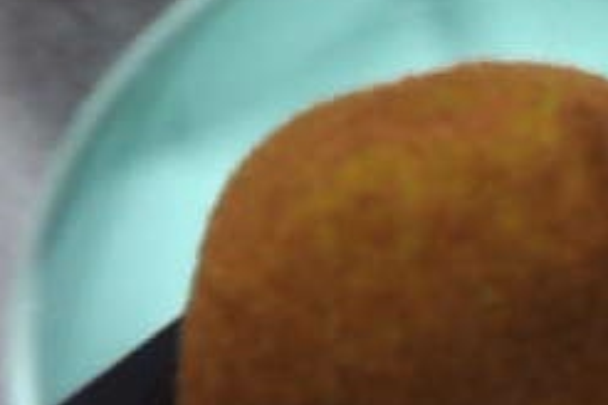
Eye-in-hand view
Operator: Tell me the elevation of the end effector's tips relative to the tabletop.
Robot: 7.9 cm
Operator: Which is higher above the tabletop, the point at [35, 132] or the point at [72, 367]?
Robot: The point at [72, 367]
